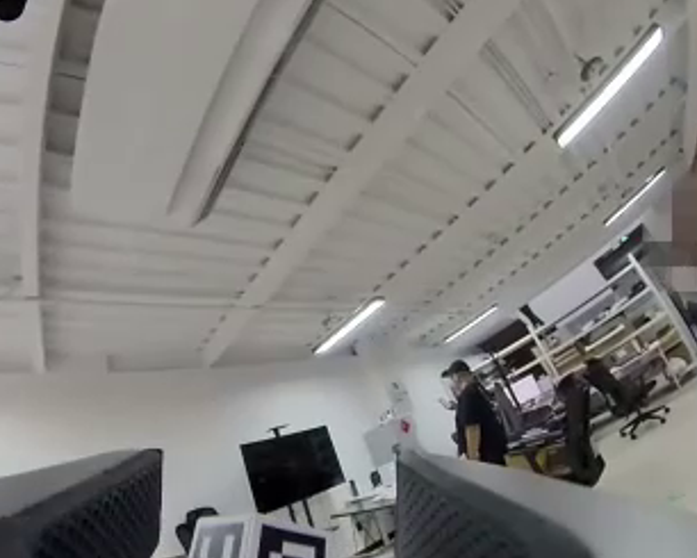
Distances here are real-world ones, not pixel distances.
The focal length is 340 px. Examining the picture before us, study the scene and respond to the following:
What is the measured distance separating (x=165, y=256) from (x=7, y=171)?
4.112 feet

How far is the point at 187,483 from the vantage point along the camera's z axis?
3003 millimetres

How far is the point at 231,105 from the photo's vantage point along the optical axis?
1335mm

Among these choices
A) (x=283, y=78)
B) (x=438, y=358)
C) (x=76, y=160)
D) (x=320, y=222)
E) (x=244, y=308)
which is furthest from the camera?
(x=438, y=358)

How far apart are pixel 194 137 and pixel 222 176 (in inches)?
11.39

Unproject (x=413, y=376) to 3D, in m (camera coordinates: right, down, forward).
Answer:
(1.104, 1.623, 5.699)

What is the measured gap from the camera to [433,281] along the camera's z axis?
4.944m

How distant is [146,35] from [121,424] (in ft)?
11.451

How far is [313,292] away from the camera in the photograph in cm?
379.4

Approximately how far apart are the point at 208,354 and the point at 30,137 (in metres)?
3.229

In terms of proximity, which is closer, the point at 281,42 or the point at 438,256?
the point at 281,42

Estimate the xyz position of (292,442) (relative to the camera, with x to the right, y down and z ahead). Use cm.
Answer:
(-60.3, 192.1, 375.7)

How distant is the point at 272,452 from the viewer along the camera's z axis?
3479 mm

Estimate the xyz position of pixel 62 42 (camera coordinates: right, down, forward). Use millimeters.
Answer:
(-1146, -1018, 953)

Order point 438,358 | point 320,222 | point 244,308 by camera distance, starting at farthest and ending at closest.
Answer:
1. point 438,358
2. point 244,308
3. point 320,222

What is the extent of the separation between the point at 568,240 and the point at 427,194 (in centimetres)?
299.2

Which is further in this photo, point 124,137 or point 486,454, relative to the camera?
point 486,454

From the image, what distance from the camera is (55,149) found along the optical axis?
1292 mm

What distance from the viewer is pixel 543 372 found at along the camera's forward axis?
4966 millimetres

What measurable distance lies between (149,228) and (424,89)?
1.973 metres

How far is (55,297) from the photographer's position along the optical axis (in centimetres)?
203.9

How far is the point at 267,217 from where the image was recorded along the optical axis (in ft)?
8.163

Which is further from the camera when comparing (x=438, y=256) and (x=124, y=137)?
(x=438, y=256)
